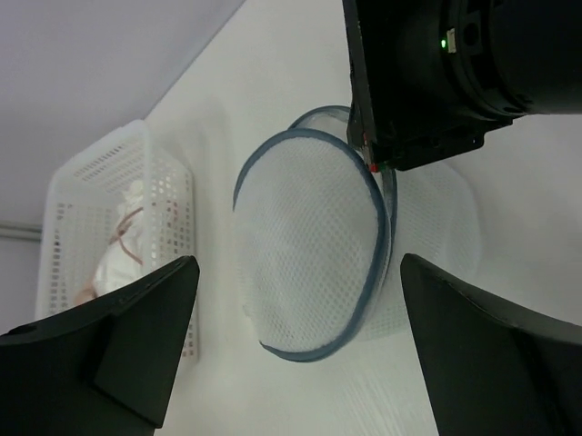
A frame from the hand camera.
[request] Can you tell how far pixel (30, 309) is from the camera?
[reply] ~69.6 cm
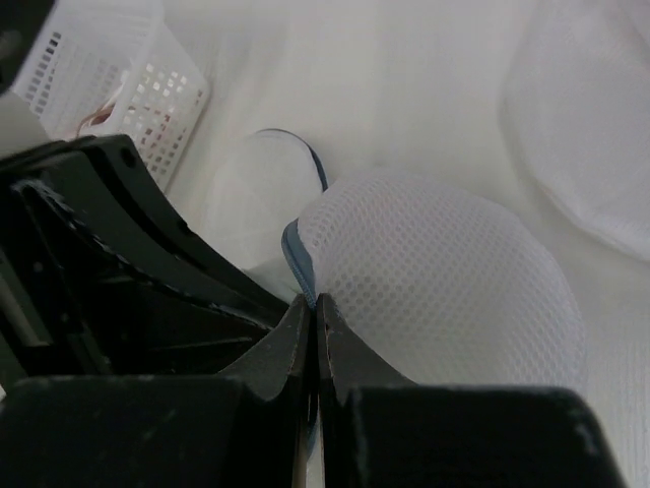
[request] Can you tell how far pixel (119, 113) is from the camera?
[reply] ~37.2 cm
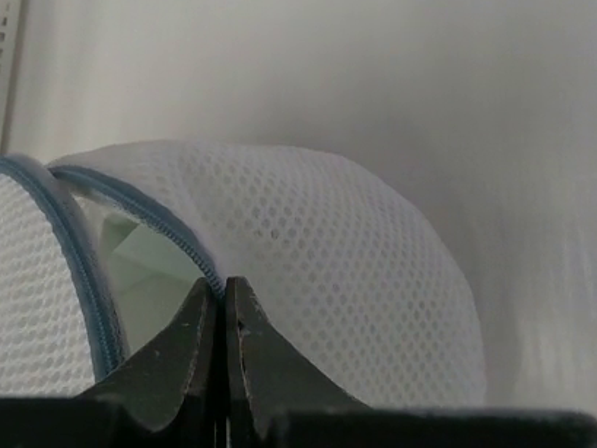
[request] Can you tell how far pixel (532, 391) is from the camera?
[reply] ~21.6 cm
